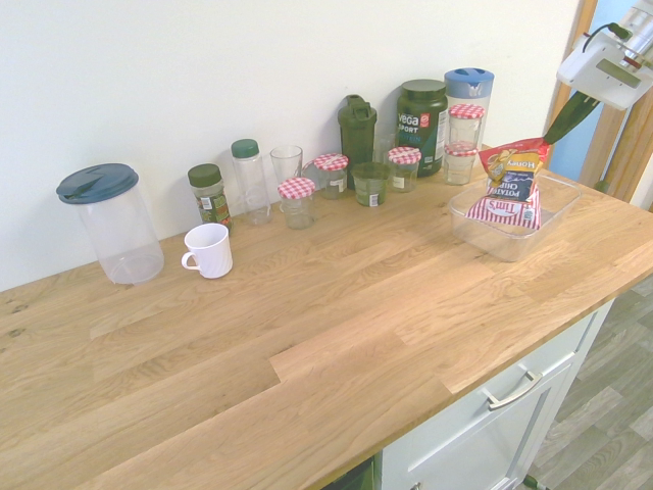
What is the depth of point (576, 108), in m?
0.698
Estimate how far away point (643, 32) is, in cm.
60.2
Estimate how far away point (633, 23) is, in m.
0.609
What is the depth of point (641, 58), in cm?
63.0
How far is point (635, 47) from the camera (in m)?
0.613
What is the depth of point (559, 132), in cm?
73.0
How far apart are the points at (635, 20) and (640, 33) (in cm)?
2.1
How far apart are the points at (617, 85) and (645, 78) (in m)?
0.058
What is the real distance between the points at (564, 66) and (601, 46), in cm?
5.1
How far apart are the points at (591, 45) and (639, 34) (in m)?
0.070
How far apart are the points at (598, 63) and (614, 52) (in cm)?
2.4
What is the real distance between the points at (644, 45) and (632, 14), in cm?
5.2
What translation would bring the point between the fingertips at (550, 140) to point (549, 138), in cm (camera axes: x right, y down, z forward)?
-0.6, -0.2, -0.7
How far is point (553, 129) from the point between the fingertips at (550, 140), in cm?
2.3
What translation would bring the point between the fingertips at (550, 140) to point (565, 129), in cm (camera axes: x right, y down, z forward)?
1.2, -1.3, -2.8
